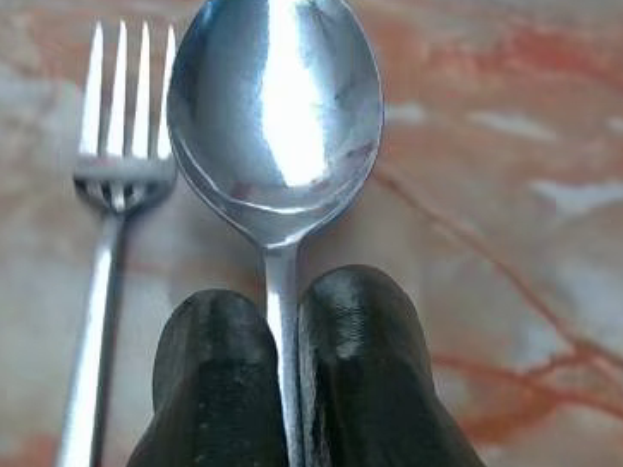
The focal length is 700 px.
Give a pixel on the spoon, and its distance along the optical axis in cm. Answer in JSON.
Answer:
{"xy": [273, 84], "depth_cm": 13.0}

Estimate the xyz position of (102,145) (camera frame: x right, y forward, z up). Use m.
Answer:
(-0.049, 0.159, 0.021)

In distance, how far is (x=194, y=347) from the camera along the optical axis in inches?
3.36

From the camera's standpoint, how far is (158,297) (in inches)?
5.15

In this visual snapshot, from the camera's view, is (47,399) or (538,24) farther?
(538,24)

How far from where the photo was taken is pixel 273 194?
12.8 centimetres

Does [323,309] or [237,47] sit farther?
[237,47]

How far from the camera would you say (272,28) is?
0.433ft

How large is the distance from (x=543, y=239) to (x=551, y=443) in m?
0.052

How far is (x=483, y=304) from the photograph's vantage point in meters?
0.144

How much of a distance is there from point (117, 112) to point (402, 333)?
10.9 centimetres

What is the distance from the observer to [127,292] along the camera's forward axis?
131 millimetres

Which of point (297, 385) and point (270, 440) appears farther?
point (297, 385)

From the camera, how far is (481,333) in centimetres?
13.8

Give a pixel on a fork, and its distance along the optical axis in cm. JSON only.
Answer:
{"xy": [108, 222], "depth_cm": 14.3}

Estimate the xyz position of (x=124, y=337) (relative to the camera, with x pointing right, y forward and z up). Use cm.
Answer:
(-3.5, 12.4, -1.9)

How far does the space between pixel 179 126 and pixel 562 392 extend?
0.087m

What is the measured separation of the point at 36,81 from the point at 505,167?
122mm

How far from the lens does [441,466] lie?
62 millimetres
